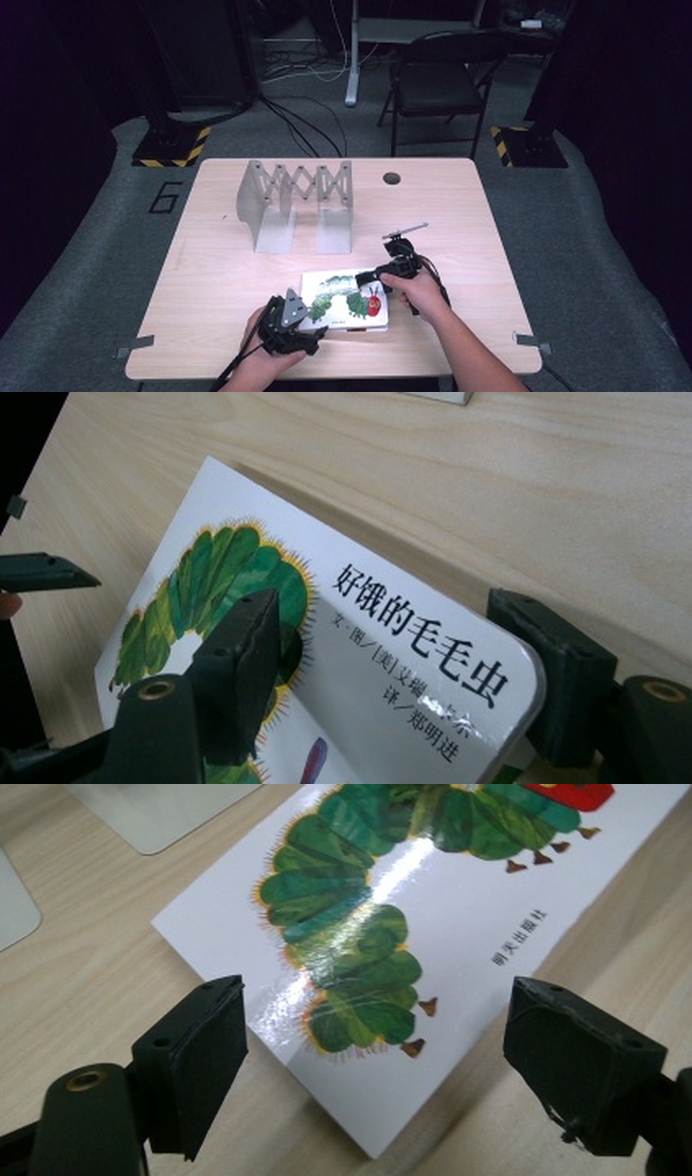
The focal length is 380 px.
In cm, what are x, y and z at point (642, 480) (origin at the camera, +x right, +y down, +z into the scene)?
(7.8, -2.8, 9.9)

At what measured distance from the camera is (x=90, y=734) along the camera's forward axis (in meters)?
0.220

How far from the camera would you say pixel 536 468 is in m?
0.115

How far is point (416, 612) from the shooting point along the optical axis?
0.082 meters

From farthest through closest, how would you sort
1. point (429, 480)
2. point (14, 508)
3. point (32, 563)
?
point (14, 508)
point (32, 563)
point (429, 480)

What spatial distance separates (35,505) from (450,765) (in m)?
0.449

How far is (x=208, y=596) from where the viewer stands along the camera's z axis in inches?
6.02

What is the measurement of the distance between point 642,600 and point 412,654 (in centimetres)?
6.2

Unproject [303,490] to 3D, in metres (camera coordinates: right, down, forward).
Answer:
(-0.019, -0.043, 0.168)

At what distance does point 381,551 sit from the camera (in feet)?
0.454

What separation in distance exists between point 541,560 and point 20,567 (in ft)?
0.721

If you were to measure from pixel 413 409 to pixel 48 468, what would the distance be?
391mm

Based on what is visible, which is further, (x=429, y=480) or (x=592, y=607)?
(x=429, y=480)

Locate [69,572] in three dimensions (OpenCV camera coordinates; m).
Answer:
(-0.134, -0.008, 0.185)

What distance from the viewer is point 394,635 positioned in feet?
0.276

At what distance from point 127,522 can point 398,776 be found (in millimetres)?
250

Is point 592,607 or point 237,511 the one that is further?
point 237,511

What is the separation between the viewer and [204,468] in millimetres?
186

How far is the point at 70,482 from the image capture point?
0.330 metres

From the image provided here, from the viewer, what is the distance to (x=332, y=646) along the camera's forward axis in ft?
0.307

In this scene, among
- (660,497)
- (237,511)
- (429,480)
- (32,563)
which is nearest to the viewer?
(660,497)

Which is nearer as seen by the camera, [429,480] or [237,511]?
[429,480]

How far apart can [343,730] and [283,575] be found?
0.166ft
